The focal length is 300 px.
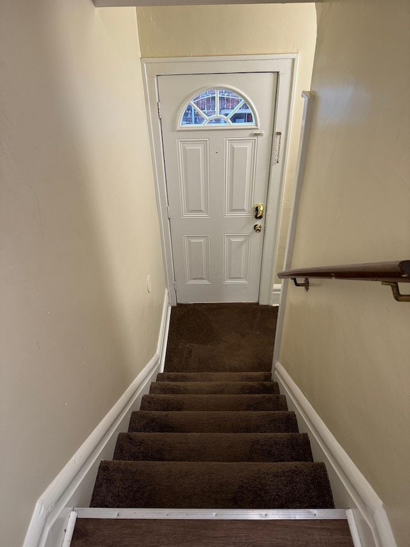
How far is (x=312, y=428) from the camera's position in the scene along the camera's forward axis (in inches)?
52.2

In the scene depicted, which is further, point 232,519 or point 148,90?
point 148,90

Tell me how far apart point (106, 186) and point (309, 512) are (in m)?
1.43

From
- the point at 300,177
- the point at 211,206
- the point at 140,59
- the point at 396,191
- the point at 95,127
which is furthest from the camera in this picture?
the point at 211,206

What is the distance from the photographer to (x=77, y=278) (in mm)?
1052

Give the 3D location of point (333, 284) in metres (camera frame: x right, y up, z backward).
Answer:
(0.49, -0.04, -1.17)

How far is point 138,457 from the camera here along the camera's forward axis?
1330mm

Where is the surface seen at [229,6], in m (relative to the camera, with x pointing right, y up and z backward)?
(0.18, 1.91, -2.17)

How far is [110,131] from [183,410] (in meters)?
1.58

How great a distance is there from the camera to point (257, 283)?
3.33m

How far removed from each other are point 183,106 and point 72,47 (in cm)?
159

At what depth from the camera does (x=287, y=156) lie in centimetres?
261

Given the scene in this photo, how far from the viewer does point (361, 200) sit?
92cm

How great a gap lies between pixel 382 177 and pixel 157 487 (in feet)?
4.13

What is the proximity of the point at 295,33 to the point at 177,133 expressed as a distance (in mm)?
1121

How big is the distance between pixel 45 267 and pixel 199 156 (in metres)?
2.14

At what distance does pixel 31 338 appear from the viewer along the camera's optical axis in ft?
2.56

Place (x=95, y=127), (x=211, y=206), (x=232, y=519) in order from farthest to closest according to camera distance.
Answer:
1. (x=211, y=206)
2. (x=95, y=127)
3. (x=232, y=519)

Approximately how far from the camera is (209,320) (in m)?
3.28

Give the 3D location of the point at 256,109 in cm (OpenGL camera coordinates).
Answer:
(42, 133, -248)

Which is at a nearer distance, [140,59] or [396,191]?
[396,191]

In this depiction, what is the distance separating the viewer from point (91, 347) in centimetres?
117
